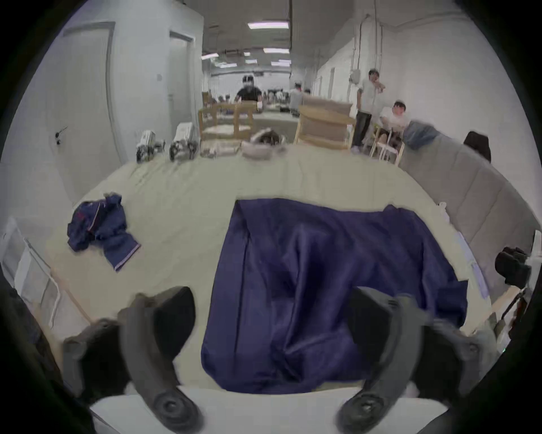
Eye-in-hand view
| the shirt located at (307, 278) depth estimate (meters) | 0.255 |
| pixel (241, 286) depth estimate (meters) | 0.267 |
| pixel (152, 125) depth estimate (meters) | 1.705 |
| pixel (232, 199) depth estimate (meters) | 0.465 |
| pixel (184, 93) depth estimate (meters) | 2.206 |
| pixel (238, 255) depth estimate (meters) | 0.312 |
